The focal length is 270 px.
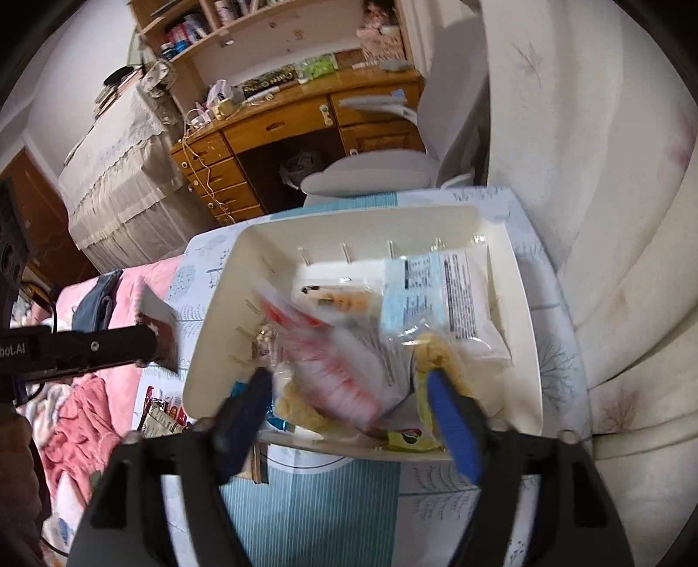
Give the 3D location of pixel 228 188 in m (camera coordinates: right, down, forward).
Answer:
(-0.602, -0.552, 1.140)

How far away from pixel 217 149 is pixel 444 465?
1307mm

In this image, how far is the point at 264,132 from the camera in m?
0.896

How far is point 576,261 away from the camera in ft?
0.724

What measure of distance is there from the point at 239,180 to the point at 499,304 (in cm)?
123.9

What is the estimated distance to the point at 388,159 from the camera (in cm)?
81.0

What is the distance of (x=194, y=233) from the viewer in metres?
1.272

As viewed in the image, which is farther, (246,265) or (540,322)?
(246,265)

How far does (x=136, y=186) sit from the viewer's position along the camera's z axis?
3.165 feet

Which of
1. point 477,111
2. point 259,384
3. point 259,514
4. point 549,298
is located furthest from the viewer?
point 477,111

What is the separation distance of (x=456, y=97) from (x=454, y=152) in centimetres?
12.5

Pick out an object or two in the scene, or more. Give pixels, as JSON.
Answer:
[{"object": "red-and-white chip bag", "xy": [345, 362]}]

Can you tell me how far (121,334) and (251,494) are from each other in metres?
0.242

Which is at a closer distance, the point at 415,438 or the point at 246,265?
the point at 415,438

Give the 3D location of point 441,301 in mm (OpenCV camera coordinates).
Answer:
(91, 1, 259)

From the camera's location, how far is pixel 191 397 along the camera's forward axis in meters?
0.224

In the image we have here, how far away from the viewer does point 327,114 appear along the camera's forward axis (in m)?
0.827

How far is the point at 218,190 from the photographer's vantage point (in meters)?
1.148
